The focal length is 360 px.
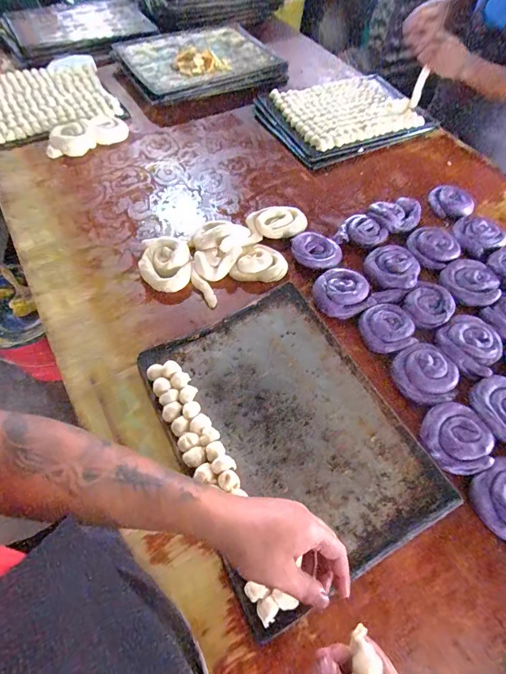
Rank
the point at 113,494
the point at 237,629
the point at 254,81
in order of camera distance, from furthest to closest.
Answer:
1. the point at 254,81
2. the point at 237,629
3. the point at 113,494

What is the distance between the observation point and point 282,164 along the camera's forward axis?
95.1 centimetres

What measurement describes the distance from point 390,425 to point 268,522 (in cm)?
29.1

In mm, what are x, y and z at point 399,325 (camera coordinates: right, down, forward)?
(278, -21, 678)

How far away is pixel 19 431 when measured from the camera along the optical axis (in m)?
0.337

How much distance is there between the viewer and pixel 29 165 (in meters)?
0.929

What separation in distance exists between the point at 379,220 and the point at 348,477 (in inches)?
23.06

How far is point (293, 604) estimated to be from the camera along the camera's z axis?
17.76 inches

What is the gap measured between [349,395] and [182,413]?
274 mm

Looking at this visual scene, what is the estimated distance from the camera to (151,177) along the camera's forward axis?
937 mm

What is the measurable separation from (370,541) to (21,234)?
0.898 metres

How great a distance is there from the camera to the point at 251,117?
1.084 meters

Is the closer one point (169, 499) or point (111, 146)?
point (169, 499)

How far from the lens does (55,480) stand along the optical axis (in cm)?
32.4

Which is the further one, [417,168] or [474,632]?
[417,168]

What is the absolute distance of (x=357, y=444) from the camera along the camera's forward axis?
558mm

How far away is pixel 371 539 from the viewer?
49.4cm

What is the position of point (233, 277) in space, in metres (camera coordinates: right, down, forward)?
(-0.040, -0.123, 0.737)

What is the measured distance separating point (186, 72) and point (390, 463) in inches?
48.19

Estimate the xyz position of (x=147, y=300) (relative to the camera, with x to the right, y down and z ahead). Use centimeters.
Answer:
(-20.8, -7.3, 70.9)

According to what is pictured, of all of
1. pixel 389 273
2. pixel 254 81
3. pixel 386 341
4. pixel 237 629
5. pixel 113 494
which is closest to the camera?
pixel 113 494

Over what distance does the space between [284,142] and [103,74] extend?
65.5 centimetres

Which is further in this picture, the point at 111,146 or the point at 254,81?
the point at 254,81
